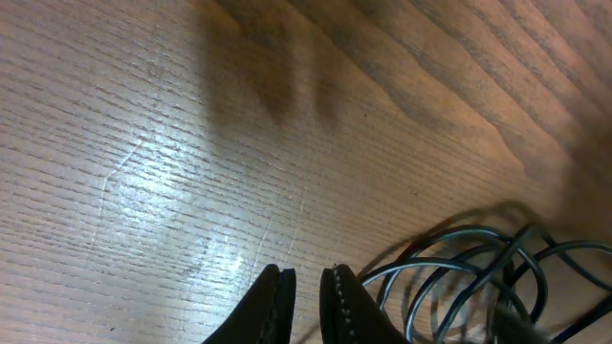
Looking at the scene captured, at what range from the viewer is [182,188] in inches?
5.20

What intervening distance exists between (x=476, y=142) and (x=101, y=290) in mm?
194

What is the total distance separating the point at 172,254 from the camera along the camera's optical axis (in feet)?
0.471

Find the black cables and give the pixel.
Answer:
(506, 277)

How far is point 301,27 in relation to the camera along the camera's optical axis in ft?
0.384

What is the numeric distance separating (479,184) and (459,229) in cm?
2.7

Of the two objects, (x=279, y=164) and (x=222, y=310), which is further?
(x=222, y=310)

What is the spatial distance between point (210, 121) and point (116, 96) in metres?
0.034

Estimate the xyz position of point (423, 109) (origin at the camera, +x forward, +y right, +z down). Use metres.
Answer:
(0.141, 0.052, -0.029)

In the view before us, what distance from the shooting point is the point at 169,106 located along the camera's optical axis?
118mm

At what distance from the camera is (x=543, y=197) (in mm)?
179

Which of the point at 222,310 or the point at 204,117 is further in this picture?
the point at 222,310

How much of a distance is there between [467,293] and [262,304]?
0.173m

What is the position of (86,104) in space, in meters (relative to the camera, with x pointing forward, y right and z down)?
(0.112, -0.081, -0.025)

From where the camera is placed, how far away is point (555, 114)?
0.516 feet

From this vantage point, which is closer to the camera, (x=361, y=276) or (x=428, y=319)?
(x=361, y=276)

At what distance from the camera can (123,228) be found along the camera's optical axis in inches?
5.26

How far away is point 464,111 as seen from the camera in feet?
0.478
